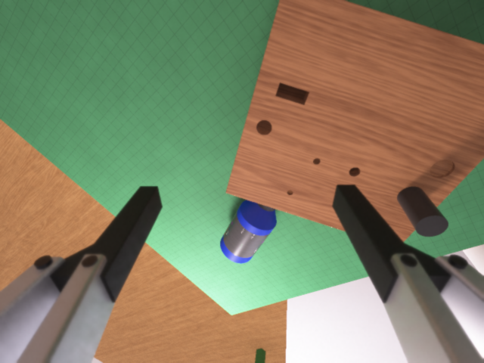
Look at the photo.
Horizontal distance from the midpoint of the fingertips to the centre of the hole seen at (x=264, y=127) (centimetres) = 0.5 cm
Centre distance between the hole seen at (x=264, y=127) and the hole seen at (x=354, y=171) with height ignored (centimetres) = 9.6 cm
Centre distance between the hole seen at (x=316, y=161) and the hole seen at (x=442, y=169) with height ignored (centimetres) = 10.7 cm
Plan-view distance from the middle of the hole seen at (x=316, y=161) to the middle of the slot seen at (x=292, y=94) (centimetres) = 6.8 cm
